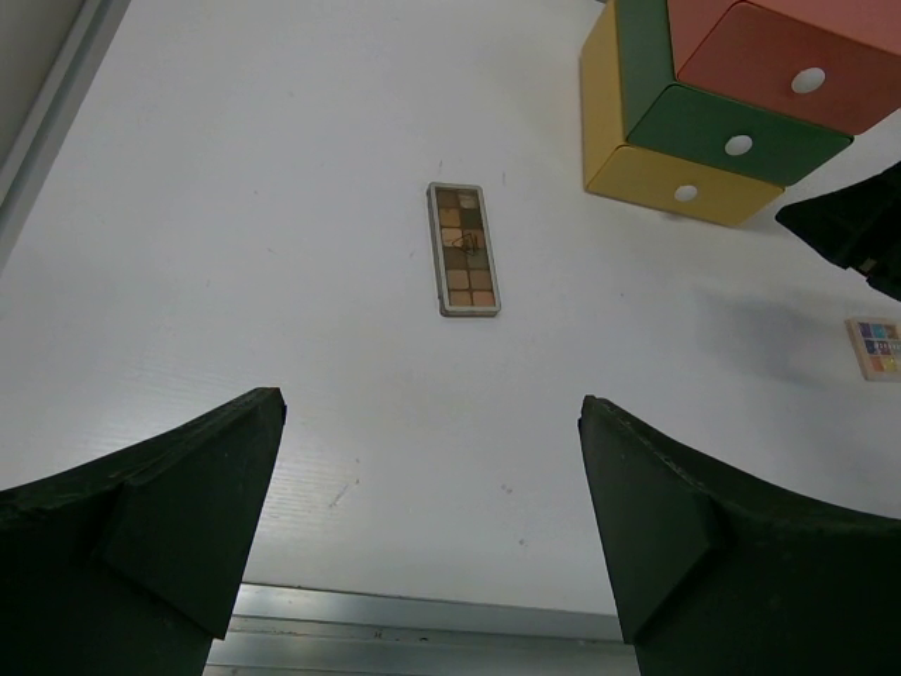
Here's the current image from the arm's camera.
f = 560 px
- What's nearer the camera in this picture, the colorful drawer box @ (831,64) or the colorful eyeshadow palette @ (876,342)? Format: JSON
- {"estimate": "colorful drawer box"}
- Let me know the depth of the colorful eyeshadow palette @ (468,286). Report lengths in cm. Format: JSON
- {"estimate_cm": 48.0}
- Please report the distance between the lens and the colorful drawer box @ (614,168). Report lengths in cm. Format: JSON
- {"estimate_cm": 52.5}
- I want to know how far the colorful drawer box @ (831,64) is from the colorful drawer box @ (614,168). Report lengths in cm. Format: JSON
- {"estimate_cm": 17.9}
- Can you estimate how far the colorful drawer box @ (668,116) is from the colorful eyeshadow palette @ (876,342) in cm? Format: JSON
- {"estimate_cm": 37.0}
